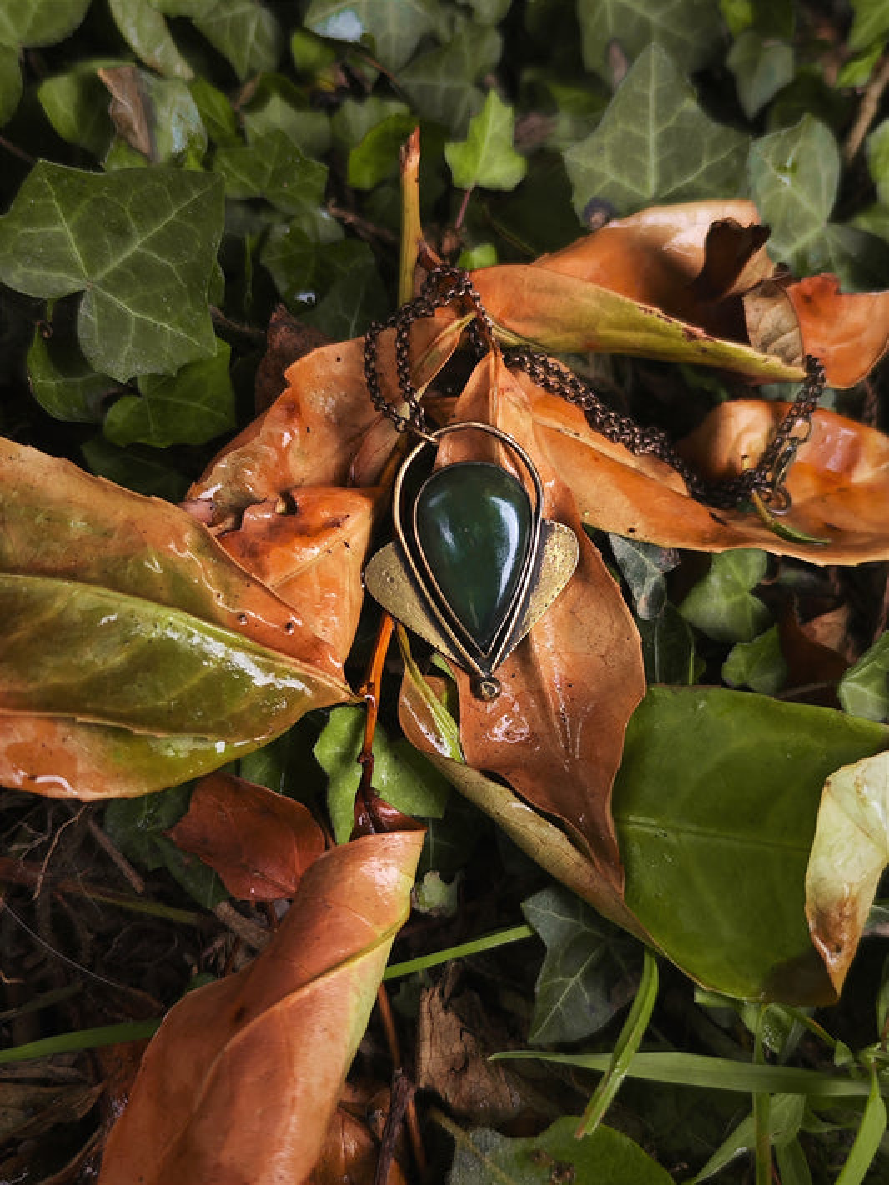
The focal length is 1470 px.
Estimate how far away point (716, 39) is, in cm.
30.2
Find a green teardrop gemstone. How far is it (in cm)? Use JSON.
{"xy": [474, 542], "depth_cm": 24.8}
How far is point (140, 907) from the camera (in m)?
0.28
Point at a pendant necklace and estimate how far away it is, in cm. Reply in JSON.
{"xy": [497, 509], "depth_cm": 24.8}
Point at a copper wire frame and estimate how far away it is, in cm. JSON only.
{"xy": [429, 580], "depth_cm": 25.5}
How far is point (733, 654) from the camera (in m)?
0.28
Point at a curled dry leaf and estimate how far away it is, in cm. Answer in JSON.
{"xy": [554, 659], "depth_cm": 26.0}
